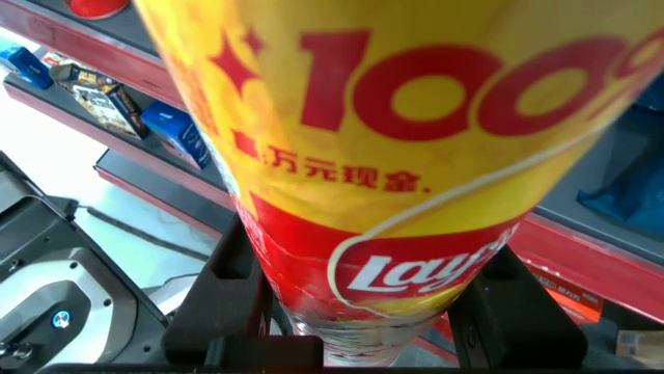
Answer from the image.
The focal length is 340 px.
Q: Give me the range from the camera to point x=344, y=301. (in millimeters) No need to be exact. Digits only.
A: 74
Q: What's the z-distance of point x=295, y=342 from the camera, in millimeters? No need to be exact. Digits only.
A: 69
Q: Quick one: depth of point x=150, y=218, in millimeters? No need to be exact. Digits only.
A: 1250
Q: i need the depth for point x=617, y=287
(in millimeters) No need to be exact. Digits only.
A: 235
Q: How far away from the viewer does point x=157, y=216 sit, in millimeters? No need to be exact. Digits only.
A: 1252
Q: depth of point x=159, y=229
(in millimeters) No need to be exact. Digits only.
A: 1238
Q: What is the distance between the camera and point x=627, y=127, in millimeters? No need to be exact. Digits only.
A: 251
